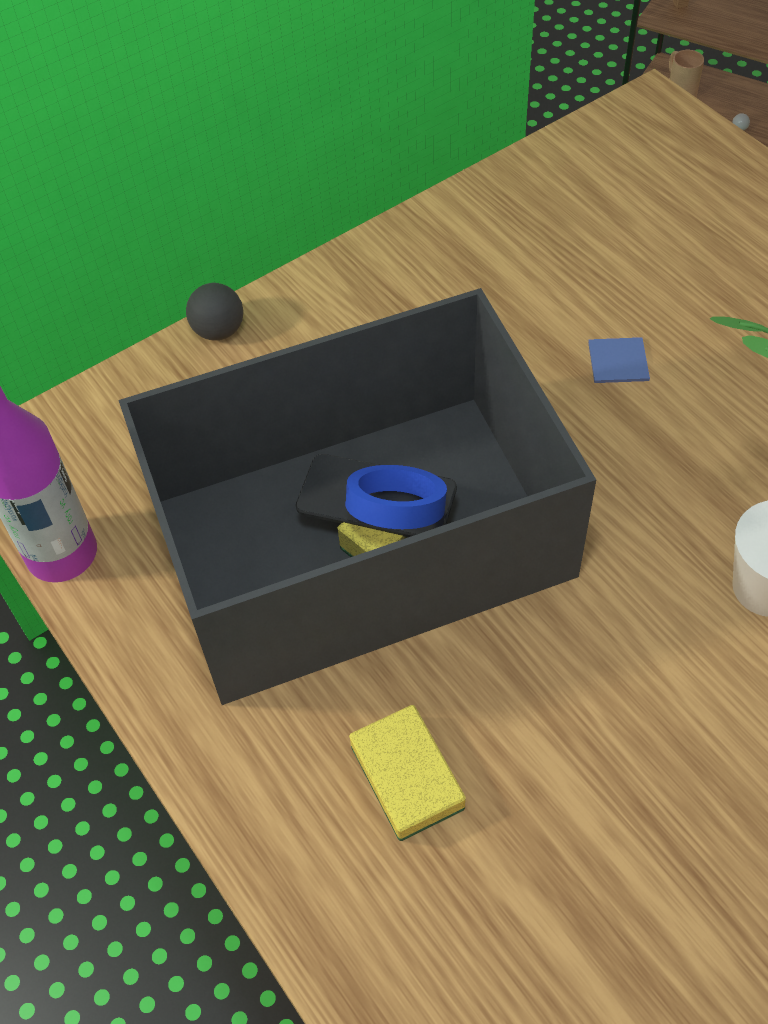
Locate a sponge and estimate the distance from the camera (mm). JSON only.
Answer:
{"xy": [407, 772], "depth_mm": 1089}

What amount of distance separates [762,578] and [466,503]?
316mm

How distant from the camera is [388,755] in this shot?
3.605ft

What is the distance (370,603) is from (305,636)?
2.67 inches

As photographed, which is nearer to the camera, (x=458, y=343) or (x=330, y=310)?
(x=458, y=343)

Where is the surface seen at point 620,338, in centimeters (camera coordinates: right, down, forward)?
(27.4, -20.1, 140.2)

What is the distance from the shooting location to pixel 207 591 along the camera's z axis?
123.3cm

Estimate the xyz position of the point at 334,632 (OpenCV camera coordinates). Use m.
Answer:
(-0.046, 0.113, 1.133)

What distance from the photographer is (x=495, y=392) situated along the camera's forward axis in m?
1.273

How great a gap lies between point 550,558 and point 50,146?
829mm

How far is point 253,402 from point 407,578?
26.2 cm

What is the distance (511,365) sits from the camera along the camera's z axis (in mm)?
1193

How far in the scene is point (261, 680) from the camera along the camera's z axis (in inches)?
45.44

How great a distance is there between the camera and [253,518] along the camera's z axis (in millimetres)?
1282

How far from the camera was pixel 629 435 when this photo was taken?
1328mm

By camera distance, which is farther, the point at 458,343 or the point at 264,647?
the point at 458,343

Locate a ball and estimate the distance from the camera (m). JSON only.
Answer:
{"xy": [214, 311], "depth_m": 1.379}

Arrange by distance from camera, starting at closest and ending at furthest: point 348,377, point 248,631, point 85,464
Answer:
point 248,631 < point 348,377 < point 85,464

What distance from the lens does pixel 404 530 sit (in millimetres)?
1209
